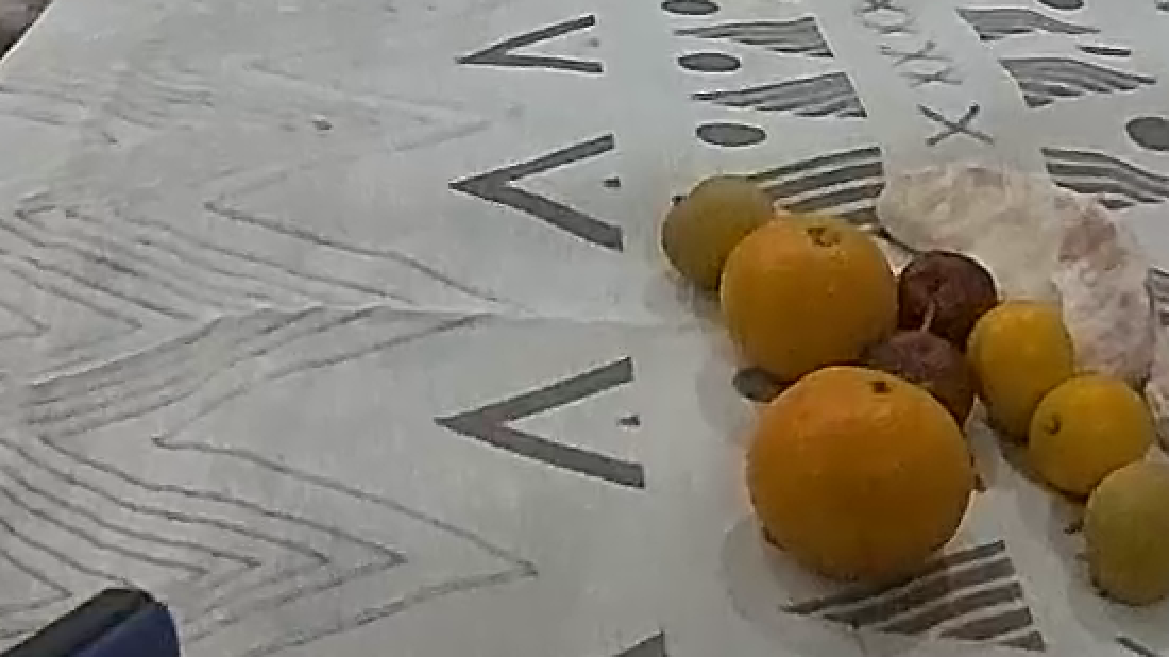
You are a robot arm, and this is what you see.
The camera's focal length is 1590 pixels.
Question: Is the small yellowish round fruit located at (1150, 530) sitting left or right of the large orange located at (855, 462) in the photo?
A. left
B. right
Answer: B.

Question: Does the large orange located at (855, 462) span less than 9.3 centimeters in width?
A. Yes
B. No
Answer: A.

